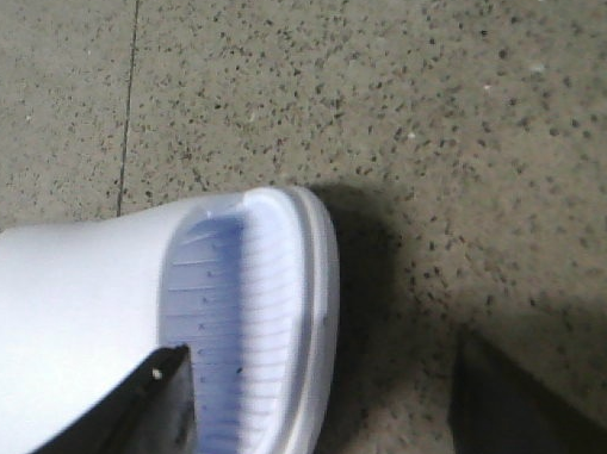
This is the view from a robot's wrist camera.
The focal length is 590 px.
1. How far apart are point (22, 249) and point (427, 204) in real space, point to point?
134 mm
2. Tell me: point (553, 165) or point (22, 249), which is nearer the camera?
point (553, 165)
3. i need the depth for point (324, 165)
203 mm
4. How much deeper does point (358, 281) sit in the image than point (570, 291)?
38 mm
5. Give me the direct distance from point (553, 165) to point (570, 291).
34 mm
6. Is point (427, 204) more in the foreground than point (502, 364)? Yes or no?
no
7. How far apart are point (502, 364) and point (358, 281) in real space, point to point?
86 mm
